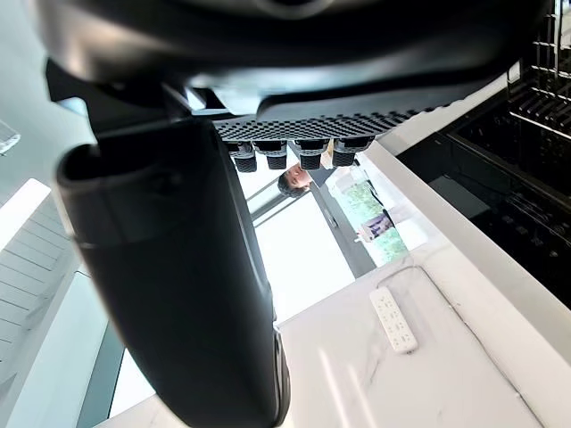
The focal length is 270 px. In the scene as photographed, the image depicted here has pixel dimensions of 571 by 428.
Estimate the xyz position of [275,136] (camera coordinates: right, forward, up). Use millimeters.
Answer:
(-6, 96, 29)

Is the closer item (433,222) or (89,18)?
(89,18)

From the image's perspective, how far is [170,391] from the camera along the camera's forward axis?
0.061m

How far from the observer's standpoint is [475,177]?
0.458 m

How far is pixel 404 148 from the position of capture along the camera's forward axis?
57.7 cm

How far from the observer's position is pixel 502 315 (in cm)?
36.4

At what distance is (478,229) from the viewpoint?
37.3cm

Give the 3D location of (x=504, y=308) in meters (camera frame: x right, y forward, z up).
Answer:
(0.271, 0.341, -0.116)

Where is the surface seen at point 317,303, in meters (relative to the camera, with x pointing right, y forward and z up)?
(0.109, 1.114, -0.355)

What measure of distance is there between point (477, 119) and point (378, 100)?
61.7 centimetres

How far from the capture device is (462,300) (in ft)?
1.907

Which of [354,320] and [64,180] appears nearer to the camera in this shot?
[64,180]

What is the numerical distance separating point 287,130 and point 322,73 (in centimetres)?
3.9

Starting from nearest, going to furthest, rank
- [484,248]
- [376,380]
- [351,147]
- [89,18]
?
[89,18] < [351,147] < [484,248] < [376,380]

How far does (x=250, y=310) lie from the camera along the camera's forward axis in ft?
0.213

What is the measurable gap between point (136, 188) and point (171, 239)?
1.0 centimetres

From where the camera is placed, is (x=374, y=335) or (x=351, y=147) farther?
(x=374, y=335)

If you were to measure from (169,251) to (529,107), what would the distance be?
669 mm

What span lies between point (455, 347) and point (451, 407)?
0.150 meters

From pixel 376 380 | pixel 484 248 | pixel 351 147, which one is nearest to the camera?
pixel 351 147

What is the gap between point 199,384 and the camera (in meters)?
0.061

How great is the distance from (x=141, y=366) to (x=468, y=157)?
57.8 cm

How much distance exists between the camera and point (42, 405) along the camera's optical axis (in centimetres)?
140.3
